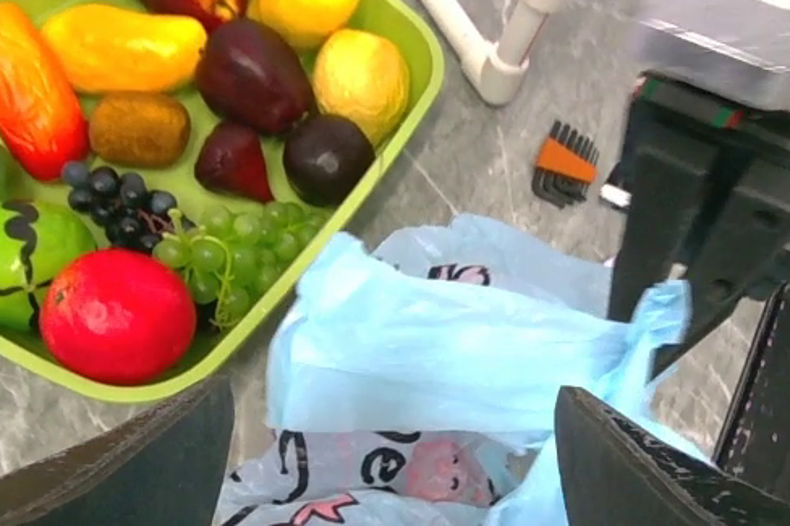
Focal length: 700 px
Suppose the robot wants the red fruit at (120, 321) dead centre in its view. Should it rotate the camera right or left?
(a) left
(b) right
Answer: a
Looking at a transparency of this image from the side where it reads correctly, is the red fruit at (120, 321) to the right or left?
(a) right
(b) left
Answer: b
